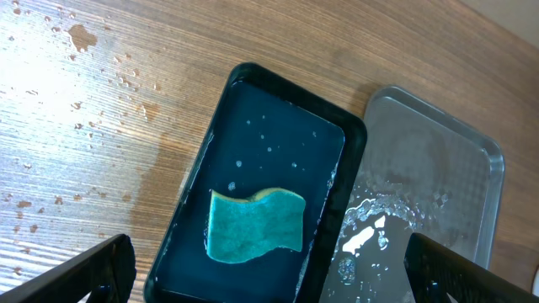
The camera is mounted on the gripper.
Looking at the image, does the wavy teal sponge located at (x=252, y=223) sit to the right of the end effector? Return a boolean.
false

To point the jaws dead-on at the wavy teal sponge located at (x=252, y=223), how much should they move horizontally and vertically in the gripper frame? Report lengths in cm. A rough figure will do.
2 centimeters left, then 13 centimeters down

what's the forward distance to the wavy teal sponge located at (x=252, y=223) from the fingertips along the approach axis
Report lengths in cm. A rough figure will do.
16 centimeters

